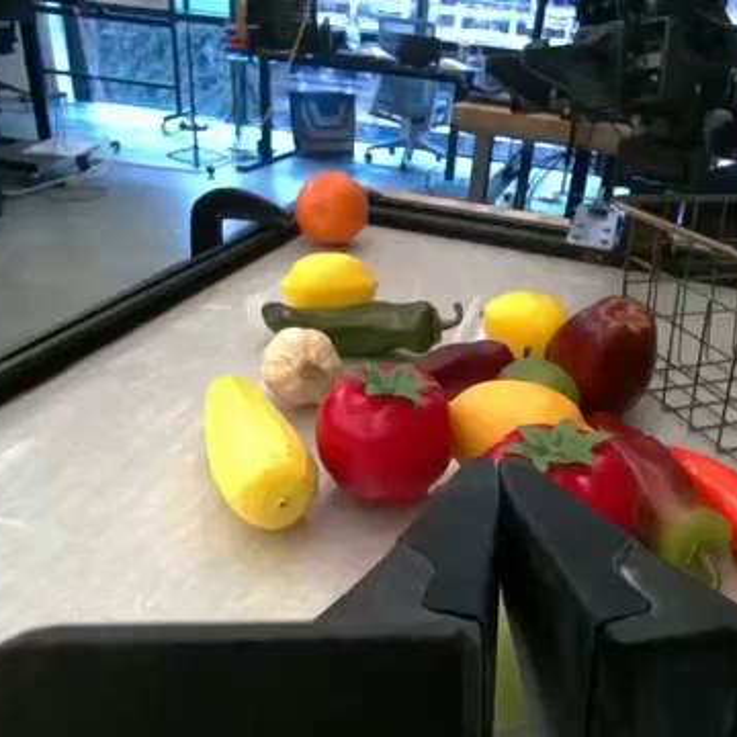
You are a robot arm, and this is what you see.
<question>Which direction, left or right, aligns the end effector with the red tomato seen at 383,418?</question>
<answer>left</answer>
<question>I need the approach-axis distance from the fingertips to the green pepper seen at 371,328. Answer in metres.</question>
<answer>0.338 m</answer>
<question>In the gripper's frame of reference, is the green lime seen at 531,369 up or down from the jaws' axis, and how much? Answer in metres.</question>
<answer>down 0.074 m</answer>
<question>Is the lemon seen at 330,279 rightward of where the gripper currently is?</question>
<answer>nope</answer>
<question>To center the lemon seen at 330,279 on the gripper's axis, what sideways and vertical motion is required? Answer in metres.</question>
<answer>left 0.090 m and down 0.047 m</answer>
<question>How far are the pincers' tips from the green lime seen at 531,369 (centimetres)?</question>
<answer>28.3 cm</answer>
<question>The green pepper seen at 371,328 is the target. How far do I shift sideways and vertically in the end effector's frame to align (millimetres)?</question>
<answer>left 54 mm and down 69 mm</answer>
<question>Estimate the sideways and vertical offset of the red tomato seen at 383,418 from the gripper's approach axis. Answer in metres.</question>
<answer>left 0.034 m and down 0.065 m</answer>
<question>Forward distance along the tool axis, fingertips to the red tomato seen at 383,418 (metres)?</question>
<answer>0.178 m</answer>
